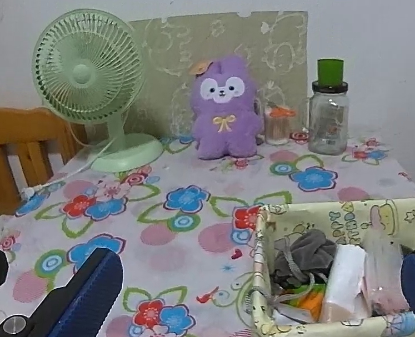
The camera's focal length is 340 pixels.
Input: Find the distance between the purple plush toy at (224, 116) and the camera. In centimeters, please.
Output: 66.8 cm
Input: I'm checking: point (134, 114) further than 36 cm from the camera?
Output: Yes
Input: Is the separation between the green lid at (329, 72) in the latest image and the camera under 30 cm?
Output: No
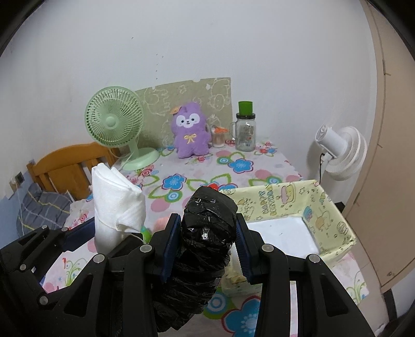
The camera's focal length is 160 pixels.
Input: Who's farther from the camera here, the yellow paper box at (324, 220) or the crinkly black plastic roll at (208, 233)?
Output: The yellow paper box
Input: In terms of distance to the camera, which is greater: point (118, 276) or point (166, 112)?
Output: Point (166, 112)
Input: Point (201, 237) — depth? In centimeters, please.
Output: 10.0 cm
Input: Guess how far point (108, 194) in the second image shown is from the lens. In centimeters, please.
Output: 10.0 cm
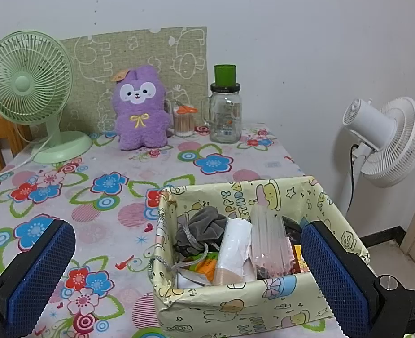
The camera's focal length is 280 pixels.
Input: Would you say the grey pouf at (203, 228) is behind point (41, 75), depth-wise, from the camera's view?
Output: No
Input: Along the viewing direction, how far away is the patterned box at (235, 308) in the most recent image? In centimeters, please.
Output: 20.9 cm
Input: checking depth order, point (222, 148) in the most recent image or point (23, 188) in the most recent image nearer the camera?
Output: Point (23, 188) in the most recent image
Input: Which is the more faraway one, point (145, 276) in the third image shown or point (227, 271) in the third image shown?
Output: Point (145, 276) in the third image shown
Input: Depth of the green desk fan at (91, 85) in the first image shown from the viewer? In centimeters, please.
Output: 56.7 cm
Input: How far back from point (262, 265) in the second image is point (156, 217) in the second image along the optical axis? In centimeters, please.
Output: 29.6 cm
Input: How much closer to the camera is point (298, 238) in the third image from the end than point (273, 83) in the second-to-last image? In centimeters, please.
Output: 25.1 cm
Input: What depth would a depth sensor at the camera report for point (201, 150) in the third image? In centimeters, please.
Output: 64.6 cm
